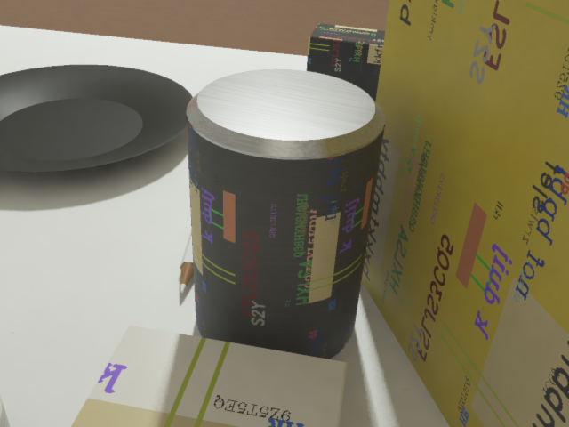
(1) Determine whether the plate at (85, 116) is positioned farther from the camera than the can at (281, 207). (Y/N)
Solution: Y
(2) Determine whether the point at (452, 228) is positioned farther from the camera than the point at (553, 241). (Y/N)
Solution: Y
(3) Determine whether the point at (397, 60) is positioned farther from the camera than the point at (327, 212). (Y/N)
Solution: Y
